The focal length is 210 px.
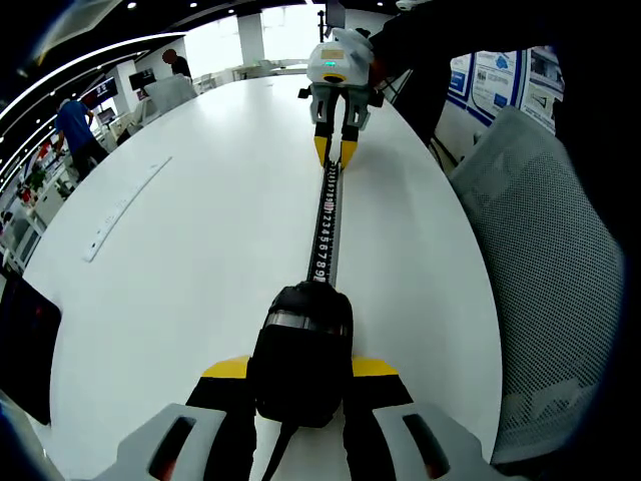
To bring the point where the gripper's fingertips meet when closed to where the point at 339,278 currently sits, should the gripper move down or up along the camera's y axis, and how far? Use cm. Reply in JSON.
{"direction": "up", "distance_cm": 3.5}

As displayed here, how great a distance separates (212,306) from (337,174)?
23.5 cm

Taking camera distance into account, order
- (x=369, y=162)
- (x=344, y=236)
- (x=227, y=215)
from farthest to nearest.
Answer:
(x=369, y=162) > (x=227, y=215) > (x=344, y=236)

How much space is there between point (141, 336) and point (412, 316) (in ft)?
0.892

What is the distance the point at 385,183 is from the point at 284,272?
0.660 ft

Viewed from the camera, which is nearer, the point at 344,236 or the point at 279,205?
the point at 344,236

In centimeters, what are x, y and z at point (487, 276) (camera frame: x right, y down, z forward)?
(22.0, 2.8, 19.5)

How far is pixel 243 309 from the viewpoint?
0.183 meters

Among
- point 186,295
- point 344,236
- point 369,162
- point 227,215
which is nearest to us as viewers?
point 186,295

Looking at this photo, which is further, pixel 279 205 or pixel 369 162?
pixel 369 162

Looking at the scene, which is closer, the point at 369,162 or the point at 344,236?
the point at 344,236

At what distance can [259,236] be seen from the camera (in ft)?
0.760

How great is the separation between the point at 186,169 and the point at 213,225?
199mm

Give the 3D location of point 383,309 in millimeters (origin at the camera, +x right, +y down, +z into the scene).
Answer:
(66, 50, 181)

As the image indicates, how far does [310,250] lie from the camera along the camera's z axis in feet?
0.721

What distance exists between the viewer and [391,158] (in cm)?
33.9

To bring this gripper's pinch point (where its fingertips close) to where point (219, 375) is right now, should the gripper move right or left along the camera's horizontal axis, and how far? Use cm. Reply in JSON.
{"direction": "left", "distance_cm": 4.4}

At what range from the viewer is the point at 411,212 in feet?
0.835

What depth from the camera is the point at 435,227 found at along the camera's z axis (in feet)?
0.785

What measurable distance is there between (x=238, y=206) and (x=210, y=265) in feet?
0.300

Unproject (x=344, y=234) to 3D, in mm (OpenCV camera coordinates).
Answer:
(38, -20, 232)

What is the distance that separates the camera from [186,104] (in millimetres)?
861

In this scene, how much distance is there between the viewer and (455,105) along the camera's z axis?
1.486 m

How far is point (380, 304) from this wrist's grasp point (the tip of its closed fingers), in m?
0.092

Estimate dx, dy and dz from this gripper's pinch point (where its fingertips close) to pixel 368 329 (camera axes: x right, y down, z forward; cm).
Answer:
(4.7, 0.6, 5.5)

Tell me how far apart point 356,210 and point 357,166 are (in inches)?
4.29

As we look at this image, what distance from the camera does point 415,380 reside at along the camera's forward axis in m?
0.140
